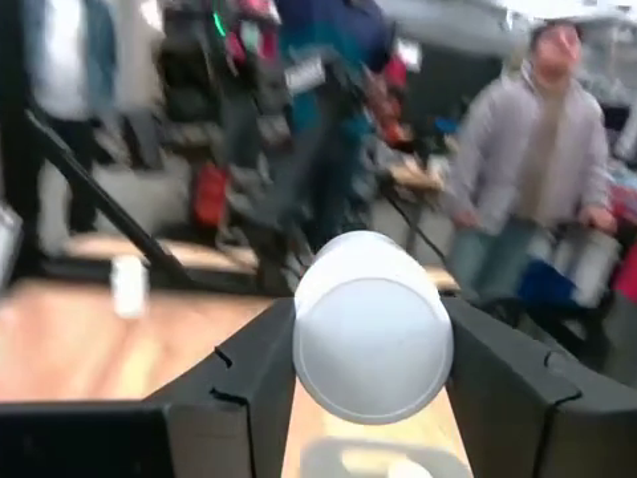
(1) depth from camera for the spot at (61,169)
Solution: 57.7 centimeters
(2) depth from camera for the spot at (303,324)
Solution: 8.8 centimeters
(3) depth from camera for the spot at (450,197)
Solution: 186.6 centimeters
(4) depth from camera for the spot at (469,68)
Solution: 454.3 centimeters
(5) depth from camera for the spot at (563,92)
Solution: 165.0 centimeters
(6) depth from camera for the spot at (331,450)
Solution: 33.7 centimeters
